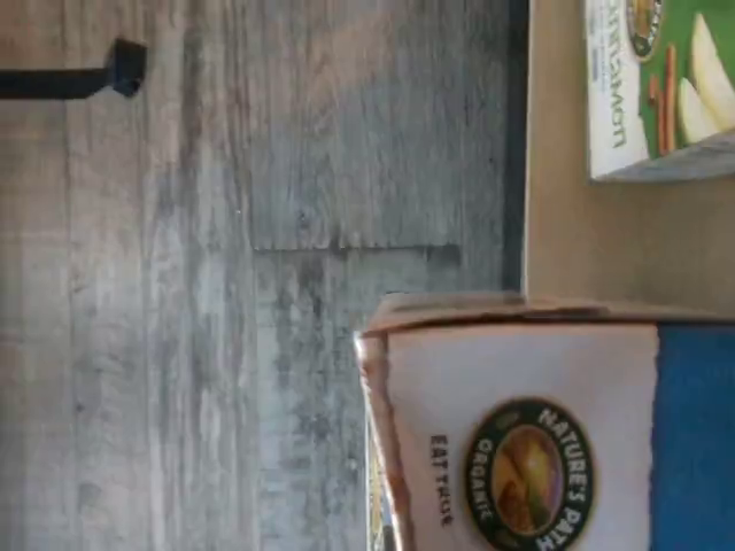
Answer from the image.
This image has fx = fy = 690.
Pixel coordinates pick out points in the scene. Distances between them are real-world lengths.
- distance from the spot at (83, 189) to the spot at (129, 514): 208 mm
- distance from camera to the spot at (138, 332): 441 mm
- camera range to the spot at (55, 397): 444 mm
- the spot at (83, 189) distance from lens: 440 mm
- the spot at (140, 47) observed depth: 436 mm
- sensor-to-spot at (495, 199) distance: 432 mm
